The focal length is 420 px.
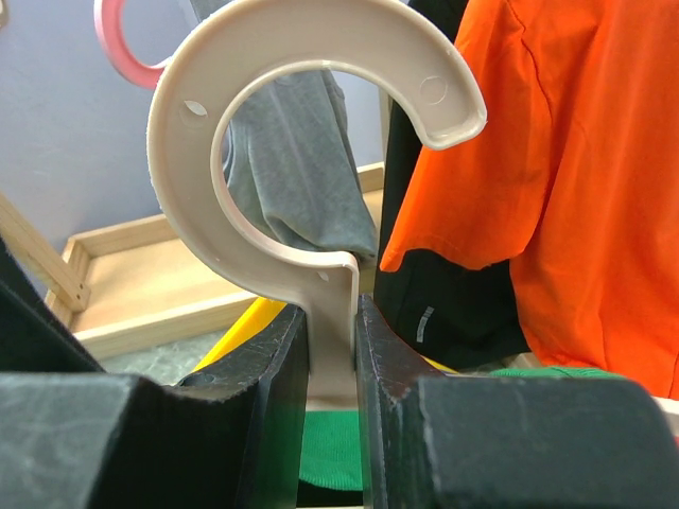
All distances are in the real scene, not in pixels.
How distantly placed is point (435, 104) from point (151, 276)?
26.84 inches

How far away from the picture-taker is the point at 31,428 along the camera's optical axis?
0.032 m

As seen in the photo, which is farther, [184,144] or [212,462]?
[184,144]

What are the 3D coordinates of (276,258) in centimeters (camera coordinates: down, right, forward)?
(0.2, -1.9, 11.1)

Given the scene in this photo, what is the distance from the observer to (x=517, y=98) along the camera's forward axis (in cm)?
27.8

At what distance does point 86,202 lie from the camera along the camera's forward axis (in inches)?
27.96

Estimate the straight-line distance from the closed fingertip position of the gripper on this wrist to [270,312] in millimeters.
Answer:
420

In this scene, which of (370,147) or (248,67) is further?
(370,147)

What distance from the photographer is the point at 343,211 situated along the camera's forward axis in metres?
0.497

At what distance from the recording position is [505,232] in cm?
35.3

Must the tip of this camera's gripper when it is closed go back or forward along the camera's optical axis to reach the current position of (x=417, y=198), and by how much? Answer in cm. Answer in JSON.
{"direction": "forward", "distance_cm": 15.1}

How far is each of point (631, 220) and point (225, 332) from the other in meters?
0.501

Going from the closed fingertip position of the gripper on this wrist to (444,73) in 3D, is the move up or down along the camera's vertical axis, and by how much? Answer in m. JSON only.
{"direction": "up", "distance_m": 0.057}

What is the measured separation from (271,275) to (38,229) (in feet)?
2.375

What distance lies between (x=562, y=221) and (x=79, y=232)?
74.3 cm

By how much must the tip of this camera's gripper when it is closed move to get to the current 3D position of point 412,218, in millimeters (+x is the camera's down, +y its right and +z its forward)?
(-43, 53, 163)

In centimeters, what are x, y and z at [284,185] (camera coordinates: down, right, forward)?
(-7.1, -6.6, 43.9)

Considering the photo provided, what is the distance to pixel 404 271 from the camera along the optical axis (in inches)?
15.85

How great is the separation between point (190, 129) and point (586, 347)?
440mm

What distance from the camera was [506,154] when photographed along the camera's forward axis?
312 millimetres

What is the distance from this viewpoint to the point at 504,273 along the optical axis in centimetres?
43.2

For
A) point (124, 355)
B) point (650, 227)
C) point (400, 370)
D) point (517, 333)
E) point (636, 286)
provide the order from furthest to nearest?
point (124, 355) > point (517, 333) > point (636, 286) > point (650, 227) > point (400, 370)

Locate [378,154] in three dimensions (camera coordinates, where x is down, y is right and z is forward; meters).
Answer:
(-0.180, 0.056, 0.766)

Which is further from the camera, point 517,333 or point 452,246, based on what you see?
point 517,333

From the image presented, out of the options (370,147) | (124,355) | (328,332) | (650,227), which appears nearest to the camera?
(328,332)

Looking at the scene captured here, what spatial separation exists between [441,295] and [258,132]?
242 millimetres

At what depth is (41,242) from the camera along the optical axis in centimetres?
58.2
